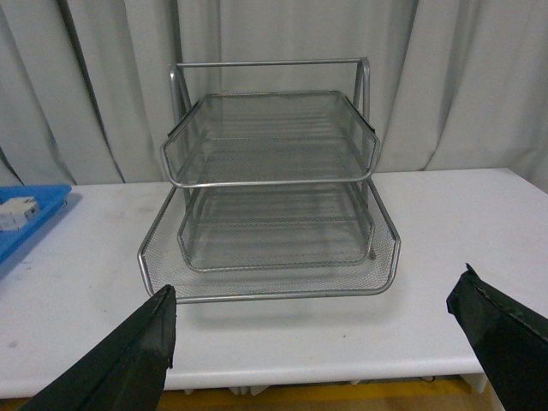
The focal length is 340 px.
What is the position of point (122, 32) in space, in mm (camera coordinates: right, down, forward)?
(-257, -301, 573)

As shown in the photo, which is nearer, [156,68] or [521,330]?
[521,330]

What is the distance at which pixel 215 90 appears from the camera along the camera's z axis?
63.5 centimetres

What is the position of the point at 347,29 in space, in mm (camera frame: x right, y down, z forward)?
(126, -312, 586)

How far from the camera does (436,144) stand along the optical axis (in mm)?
716

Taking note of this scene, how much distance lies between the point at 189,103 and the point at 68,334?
0.417m

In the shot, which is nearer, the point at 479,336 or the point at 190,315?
the point at 479,336

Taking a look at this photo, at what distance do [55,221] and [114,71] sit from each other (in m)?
0.300

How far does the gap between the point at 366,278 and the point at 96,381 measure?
0.297 meters

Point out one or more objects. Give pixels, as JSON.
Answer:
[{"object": "wire rack", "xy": [270, 182]}]

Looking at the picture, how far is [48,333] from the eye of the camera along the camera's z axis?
1.375 ft

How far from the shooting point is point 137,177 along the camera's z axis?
734mm

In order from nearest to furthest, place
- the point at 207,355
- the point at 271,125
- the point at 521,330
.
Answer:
the point at 521,330 < the point at 207,355 < the point at 271,125

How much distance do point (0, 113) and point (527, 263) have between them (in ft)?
3.083

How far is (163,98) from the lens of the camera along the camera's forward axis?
623 millimetres

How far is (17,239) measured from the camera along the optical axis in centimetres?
55.8

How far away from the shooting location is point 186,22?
1.850 feet

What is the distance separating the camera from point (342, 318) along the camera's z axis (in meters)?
0.427
